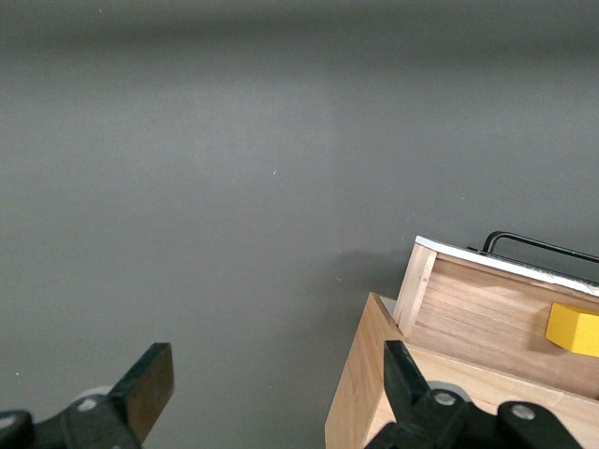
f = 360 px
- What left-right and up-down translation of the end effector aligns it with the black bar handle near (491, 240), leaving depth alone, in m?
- Right by 0.245 m / up by 0.022 m
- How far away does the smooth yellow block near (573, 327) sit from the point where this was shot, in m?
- 0.437 m
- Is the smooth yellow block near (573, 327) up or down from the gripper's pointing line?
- Down
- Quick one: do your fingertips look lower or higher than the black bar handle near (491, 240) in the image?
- Lower
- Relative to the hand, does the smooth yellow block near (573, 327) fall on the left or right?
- Right
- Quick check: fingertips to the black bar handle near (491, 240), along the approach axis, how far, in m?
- 0.287 m
